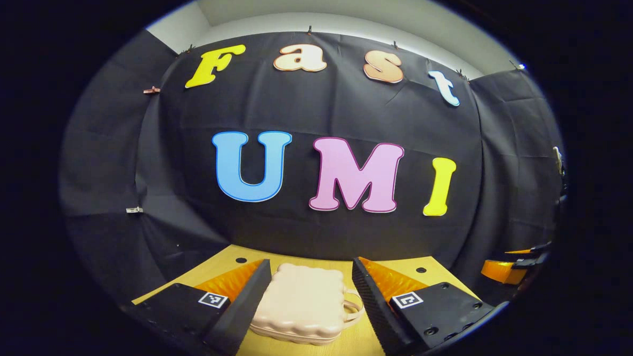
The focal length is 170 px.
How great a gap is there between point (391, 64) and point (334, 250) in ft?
3.298

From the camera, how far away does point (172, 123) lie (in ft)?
1.958

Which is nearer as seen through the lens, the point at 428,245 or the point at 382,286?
the point at 382,286

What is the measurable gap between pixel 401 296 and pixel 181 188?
91.4 centimetres

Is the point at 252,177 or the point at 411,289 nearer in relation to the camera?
the point at 411,289

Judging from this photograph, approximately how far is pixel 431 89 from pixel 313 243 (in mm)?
988

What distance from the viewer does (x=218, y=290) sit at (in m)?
0.076

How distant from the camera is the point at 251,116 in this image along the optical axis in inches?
23.32

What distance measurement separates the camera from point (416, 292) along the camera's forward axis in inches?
2.55

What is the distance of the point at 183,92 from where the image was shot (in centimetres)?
59.4

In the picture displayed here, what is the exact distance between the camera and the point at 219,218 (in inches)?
27.29

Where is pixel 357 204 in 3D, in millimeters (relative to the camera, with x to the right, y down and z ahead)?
(158, 117, 638)

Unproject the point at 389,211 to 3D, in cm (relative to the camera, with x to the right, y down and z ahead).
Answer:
(29.2, 15.1, 62.2)

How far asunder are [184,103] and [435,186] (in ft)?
4.178

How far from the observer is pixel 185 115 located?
0.594 m

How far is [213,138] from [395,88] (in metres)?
0.801

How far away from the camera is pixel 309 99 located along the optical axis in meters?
0.588

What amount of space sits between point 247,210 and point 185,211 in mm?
378

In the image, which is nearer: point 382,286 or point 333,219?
point 382,286

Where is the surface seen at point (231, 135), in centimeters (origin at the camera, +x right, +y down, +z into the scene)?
(-33.2, -19.4, 59.3)

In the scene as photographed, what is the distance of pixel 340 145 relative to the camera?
1.959 feet
